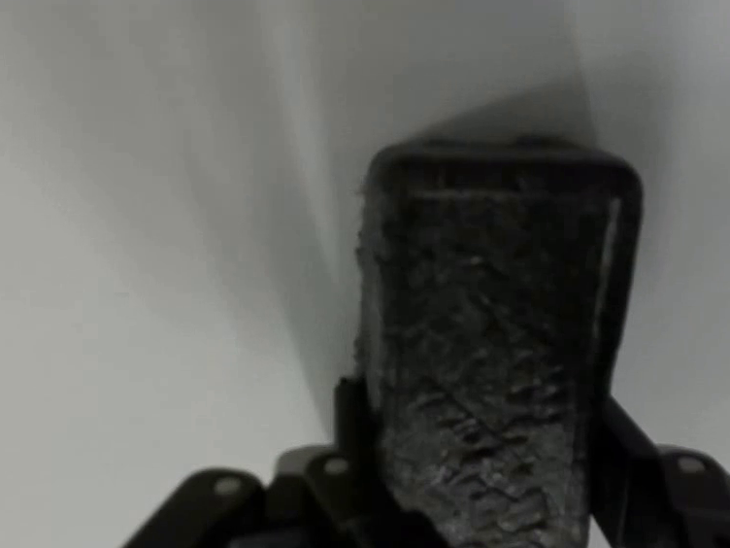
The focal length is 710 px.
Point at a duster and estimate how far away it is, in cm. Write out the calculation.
Pixel: (497, 309)
Edge pixels: (357, 340), (611, 375)
Apparent size = √((611 - 357)² + (375 - 340)²) = 256 px
True size ≈ 5.0 cm
Distance from the camera = focal length · true size / apparent size = 710 · 5.0 / 256 = 13.9 cm
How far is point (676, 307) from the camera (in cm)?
16.7
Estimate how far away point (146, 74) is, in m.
0.139
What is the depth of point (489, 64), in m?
0.143
